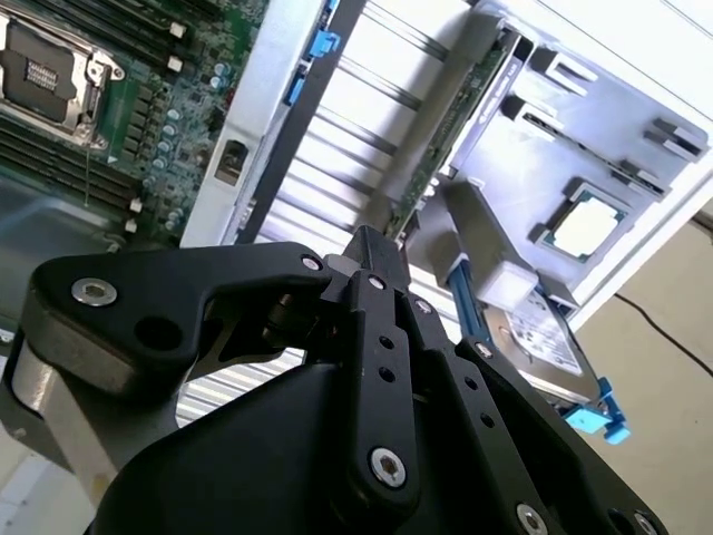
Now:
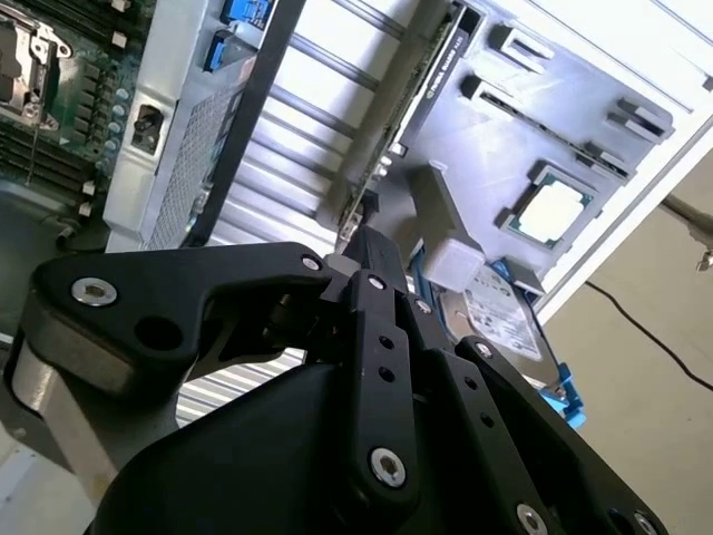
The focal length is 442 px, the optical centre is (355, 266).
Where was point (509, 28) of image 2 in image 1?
[554, 52]
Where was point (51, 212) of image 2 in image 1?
[97, 228]
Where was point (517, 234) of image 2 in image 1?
[551, 249]
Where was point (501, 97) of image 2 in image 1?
[543, 118]
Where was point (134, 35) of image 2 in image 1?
[186, 58]
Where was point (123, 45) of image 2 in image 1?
[178, 69]
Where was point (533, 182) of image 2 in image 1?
[568, 198]
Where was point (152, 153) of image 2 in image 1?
[233, 184]
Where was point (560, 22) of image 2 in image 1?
[601, 45]
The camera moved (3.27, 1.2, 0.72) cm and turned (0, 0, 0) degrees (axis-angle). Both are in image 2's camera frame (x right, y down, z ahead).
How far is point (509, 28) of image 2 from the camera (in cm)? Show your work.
In image 1: (554, 52)
Lens distortion: small
Corrected for the turn = (554, 52) rotated by (0, 0, 0) degrees = (554, 52)
Shift in x = 554 − 509 = 45 px
Pixels from centre = 554 − 355 = 199 px
Depth = (focal length × move right − pixels from centre × move ahead) ÷ shift = (442 × 3.27 − 199 × 0.72) ÷ 45 = (1445.34 − 143.28) ÷ 45 = 1302.06 ÷ 45 = 28.9 cm
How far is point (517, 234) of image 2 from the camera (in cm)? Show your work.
In image 1: (551, 249)
Lens distortion: small
Corrected for the turn = (551, 249) rotated by (0, 0, 0) degrees = (551, 249)
Shift in x = 551 − 517 = 34 px
Pixels from centre = 551 − 355 = 196 px
Depth = (focal length × move right − pixels from centre × move ahead) ÷ shift = (442 × 3.27 − 196 × 0.72) ÷ 34 = (1445.34 − 141.12) ÷ 34 = 1304.22 ÷ 34 = 38.4 cm
